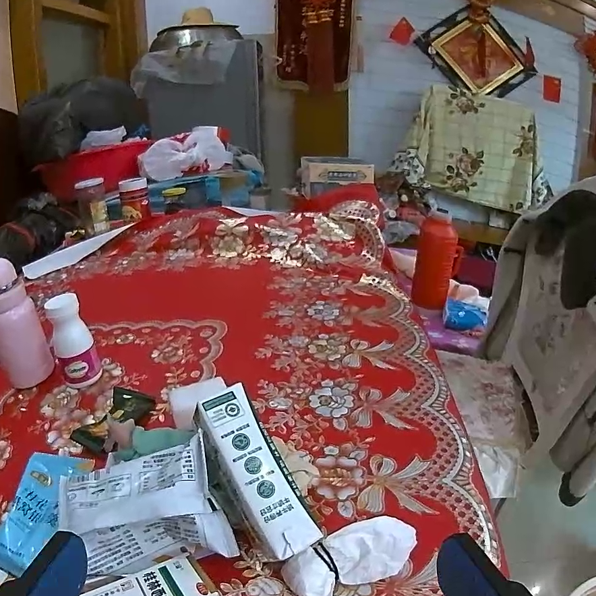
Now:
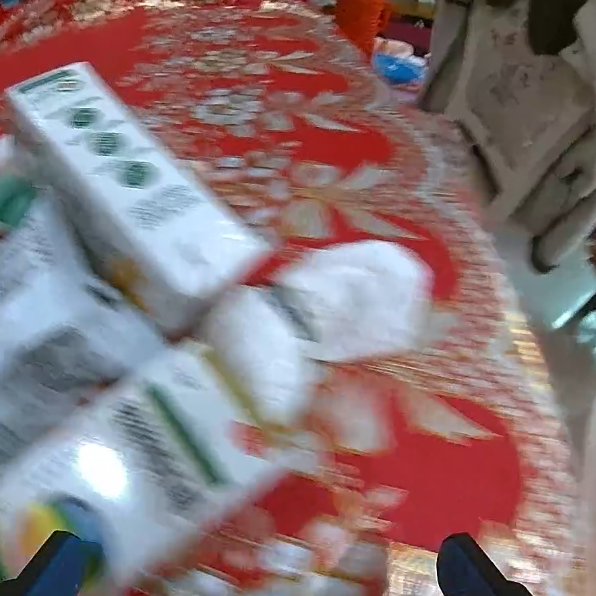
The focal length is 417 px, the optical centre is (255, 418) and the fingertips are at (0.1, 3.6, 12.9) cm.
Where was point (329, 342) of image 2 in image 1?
[346, 573]
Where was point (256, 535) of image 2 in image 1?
out of view
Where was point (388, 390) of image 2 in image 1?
out of view
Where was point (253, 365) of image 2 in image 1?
[301, 583]
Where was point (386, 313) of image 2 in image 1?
[379, 557]
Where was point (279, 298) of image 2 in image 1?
[324, 551]
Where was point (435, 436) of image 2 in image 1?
out of view
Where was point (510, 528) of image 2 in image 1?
out of view
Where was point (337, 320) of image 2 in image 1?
[350, 561]
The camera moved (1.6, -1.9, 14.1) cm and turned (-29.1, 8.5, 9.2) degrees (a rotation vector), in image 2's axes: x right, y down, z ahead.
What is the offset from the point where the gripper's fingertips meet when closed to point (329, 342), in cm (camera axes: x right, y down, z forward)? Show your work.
In image 1: (346, 573)
Lens distortion: too large to triangulate
Estimated depth ≈ 14.8 cm
Right of the camera = (x - centre x) * depth / focal length = (329 - 255) * 14.8 / 417 = 2.6 cm
Down from the camera = (y - centre y) * depth / focal length = (342 - 418) * 14.8 / 417 = -2.7 cm
Offset = (right, down, depth) - fingertips = (2.6, -2.7, 14.8) - (0.1, 3.6, 12.9) = (2.5, -6.3, 1.9) cm
If I closed now, would that point be between the fingertips? no
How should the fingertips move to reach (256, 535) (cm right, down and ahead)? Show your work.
In image 1: out of view, so can't triangulate
Estimated depth ≈ 13.8 cm
Right of the camera = (x - centre x) * depth / focal length = (256 - 255) * 13.8 / 417 = 0.0 cm
Down from the camera = (y - centre y) * depth / focal length = (535 - 418) * 13.8 / 417 = 3.9 cm
Offset = (right, down, depth) - fingertips = (0.0, 3.9, 13.8) - (0.1, 3.6, 12.9) = (-0.1, 0.3, 0.9) cm
If I closed now, would that point be between the fingertips? maybe
